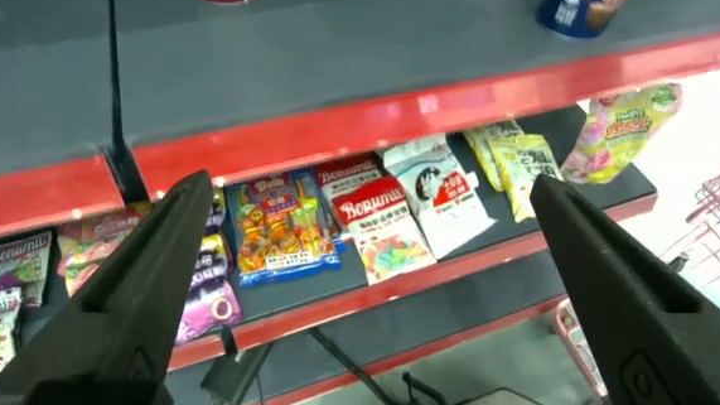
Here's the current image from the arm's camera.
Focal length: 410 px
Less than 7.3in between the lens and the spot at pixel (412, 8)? Nope
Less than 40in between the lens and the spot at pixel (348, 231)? Yep
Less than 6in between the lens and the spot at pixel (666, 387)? Yep
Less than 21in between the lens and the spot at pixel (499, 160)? Nope
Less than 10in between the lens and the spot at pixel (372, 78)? Nope
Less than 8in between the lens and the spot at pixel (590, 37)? Nope
